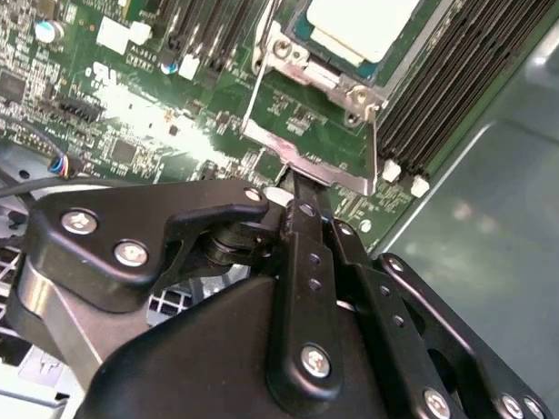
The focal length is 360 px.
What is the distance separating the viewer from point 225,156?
19.9 cm

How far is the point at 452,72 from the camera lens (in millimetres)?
185

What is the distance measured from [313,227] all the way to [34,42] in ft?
0.52

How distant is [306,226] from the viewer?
0.387ft

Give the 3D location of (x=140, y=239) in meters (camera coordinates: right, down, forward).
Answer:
(-0.028, 0.006, 0.073)

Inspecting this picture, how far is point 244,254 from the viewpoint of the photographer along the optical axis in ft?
0.37

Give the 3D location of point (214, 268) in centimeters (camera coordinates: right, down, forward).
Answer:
(-1.9, 1.8, 10.9)

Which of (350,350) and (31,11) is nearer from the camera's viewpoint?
(350,350)

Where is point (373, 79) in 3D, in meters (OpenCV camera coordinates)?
(0.047, -0.066, 0.181)

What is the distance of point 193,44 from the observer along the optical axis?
16.5cm

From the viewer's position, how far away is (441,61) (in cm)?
18.2

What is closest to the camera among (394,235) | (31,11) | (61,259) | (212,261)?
(61,259)

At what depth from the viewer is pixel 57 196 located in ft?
0.23

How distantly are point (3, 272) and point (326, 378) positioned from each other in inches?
8.22

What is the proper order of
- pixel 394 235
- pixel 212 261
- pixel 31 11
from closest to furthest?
pixel 212 261
pixel 31 11
pixel 394 235

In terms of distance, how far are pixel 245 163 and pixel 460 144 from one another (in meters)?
0.12

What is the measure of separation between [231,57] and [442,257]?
0.15 metres

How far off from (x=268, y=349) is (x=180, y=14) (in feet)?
0.50

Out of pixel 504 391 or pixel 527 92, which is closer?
pixel 504 391

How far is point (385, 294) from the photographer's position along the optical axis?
95 millimetres

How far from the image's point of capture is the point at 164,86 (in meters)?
0.18

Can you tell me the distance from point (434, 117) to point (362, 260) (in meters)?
0.12
